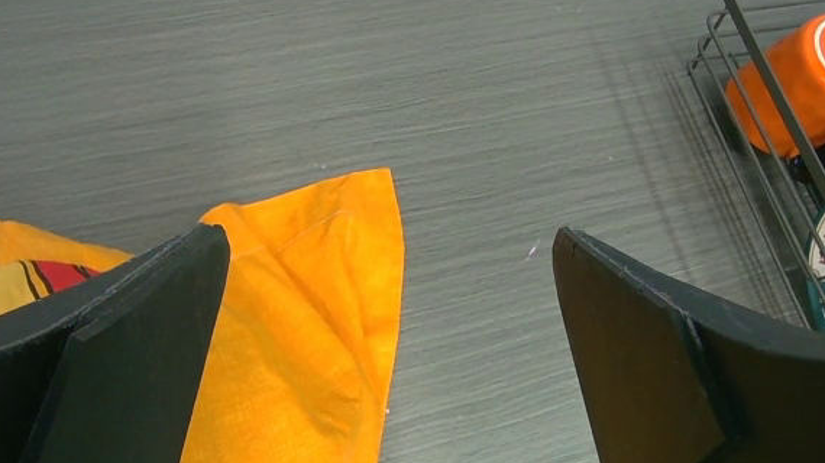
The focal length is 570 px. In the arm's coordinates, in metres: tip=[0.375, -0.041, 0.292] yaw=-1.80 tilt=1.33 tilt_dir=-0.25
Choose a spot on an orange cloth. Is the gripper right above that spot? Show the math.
Orange cloth: at (287, 426)
Where the gripper would land: (363, 362)
Offset right in the image ~ -0.039 m
Offset up in the image ~ -0.041 m
Image right, in the arm's axes = (cos(yaw), sin(yaw)) = (cos(-1.80), sin(-1.80)) = (-0.227, -0.974)
Image up, in the arm's axes = (-sin(yaw), cos(yaw)) = (0.974, -0.227)
Move = offset right * image right + offset up * image up = -0.039 * (-0.227, -0.974) + (-0.041) * (0.974, -0.227) = (-0.031, 0.047) m
Goal = tip + move = (0.375, -0.041) + (-0.031, 0.047) = (0.344, 0.006) m
Length of the move = sqrt((-0.031)**2 + 0.047**2) = 0.056 m
Lined up (within 0.02 m)? 0.056 >= 0.02, so no
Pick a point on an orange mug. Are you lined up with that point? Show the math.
Orange mug: at (817, 64)
Where the gripper would land: (363, 362)
Offset right in the image ~ 0.317 m
Offset up in the image ~ 0.193 m
Image right, in the arm's axes = (cos(yaw), sin(yaw)) = (cos(-1.80), sin(-1.80)) = (-0.227, -0.974)
Image up, in the arm's axes = (-sin(yaw), cos(yaw)) = (0.974, -0.227)
Move = offset right * image right + offset up * image up = 0.317 * (-0.227, -0.974) + 0.193 * (0.974, -0.227) = (0.116, -0.353) m
Goal = tip + move = (0.375, -0.041) + (0.116, -0.353) = (0.491, -0.394) m
Length of the move = sqrt(0.116**2 + (-0.353)**2) = 0.372 m
Lined up (within 0.02 m)? 0.372 >= 0.02, so no
